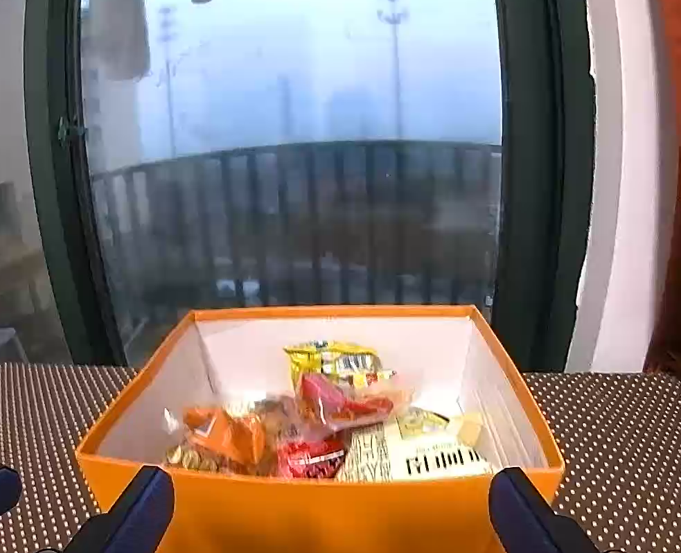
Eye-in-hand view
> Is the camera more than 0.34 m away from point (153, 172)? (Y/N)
Y.
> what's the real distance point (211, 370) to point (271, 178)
Approximately 0.331 m.
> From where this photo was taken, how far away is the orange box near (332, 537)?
Approximately 0.207 m.
